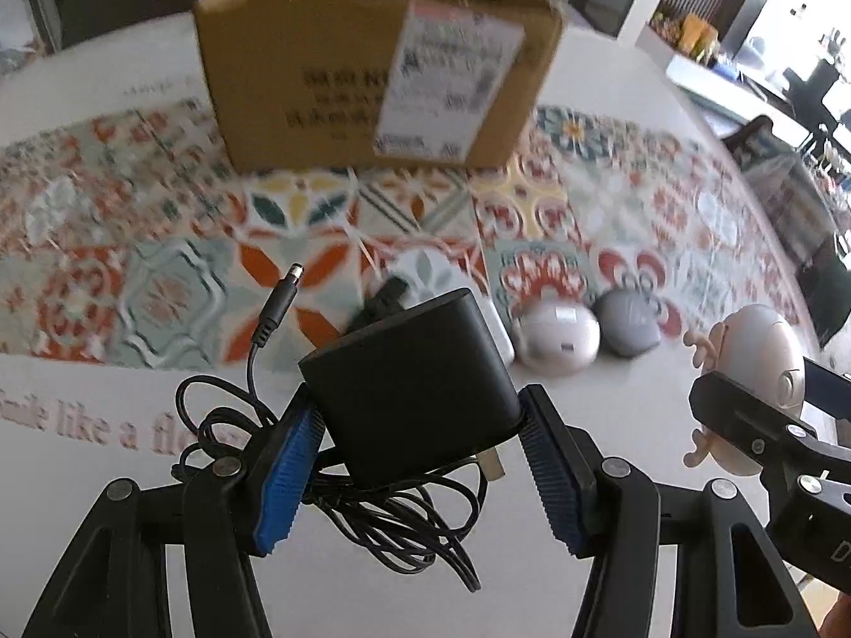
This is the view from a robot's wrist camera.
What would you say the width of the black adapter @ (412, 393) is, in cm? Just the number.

5.1

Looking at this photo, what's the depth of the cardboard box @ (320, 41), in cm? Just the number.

19.8

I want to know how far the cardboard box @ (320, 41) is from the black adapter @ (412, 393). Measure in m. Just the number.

0.212

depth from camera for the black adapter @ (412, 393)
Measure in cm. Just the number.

10.1

